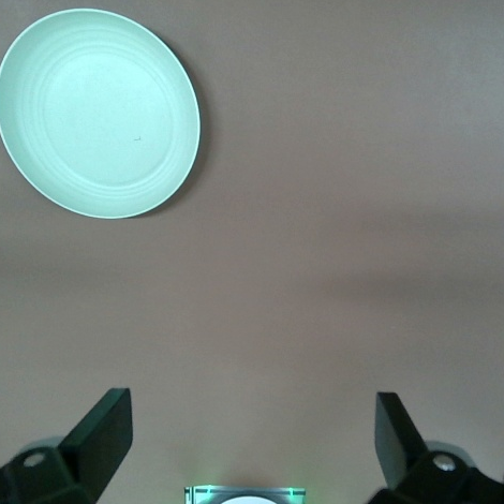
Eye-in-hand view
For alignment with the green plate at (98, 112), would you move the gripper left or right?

left

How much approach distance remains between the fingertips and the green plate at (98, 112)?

approximately 0.343 meters

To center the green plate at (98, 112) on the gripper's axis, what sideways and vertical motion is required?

0.204 meters left and 0.181 meters up

